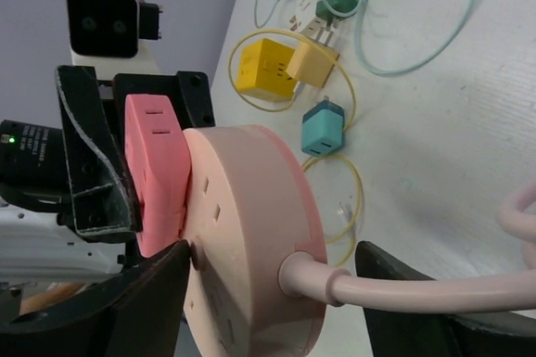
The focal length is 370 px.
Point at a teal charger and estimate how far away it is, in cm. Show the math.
Pixel: (323, 122)
Opposite edges: (323, 100), (323, 155)
Apparent span = 155 - 100 = 55 px
Real span ≈ 5.4 cm
Distance = focal length × real span / apparent span = 370 × 5.4 / 55 = 36.3 cm
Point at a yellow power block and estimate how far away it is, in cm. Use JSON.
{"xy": [263, 79], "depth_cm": 43.0}
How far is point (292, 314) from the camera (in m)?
0.110
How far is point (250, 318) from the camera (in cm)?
10.6
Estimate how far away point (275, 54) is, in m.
0.429
